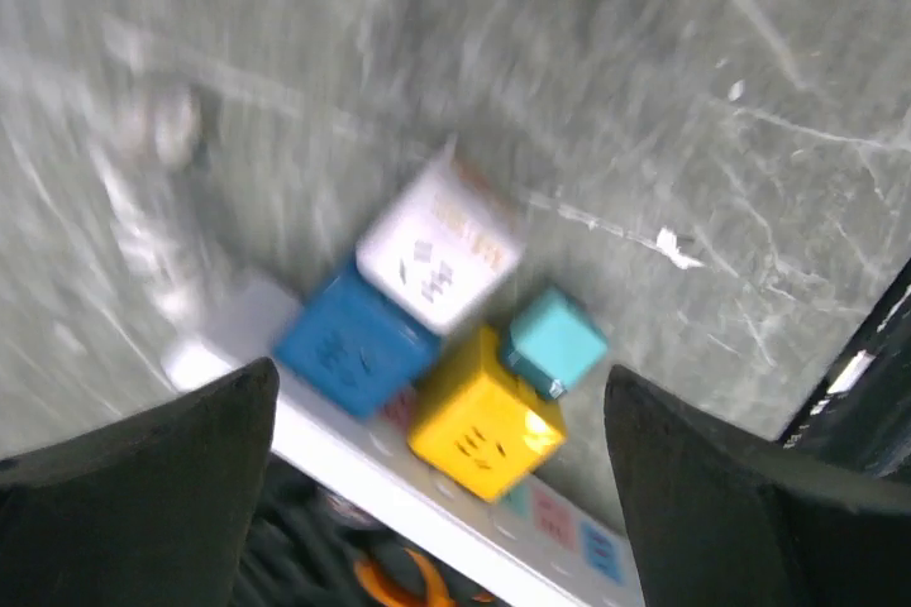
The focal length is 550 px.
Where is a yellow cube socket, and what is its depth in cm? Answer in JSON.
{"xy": [489, 429], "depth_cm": 27.4}
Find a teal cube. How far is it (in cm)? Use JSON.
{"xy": [556, 347], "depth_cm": 27.6}
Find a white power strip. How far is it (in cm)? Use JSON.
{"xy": [525, 544], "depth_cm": 29.6}
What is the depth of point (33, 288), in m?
0.316
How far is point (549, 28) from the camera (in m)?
0.256
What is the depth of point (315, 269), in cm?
30.7
